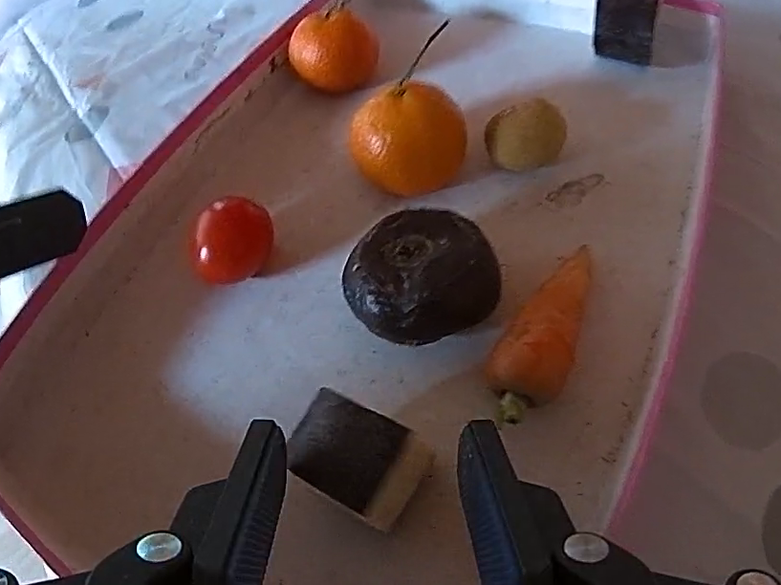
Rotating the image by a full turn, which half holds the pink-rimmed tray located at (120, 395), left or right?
left
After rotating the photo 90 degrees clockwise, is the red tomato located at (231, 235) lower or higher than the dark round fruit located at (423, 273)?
higher
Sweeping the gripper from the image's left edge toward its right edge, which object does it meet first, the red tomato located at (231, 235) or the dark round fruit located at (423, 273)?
the red tomato
